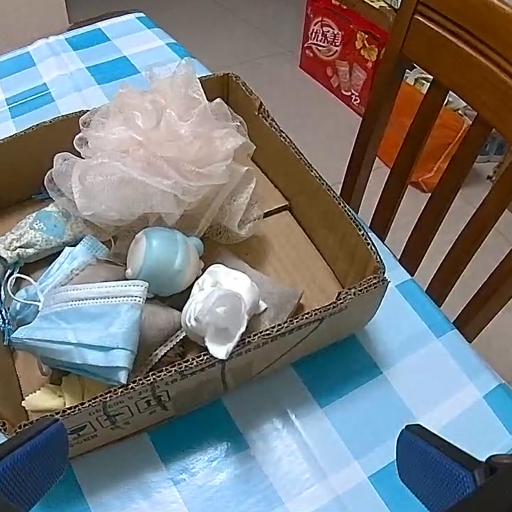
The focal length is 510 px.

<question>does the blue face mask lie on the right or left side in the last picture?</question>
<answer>left</answer>
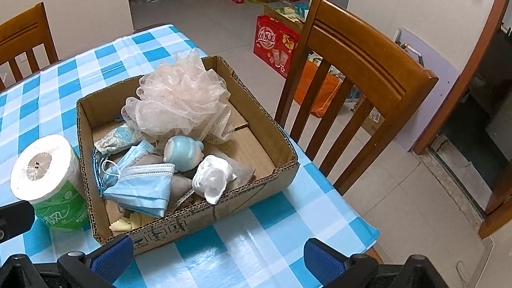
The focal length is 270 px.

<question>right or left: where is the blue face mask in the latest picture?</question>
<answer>left</answer>
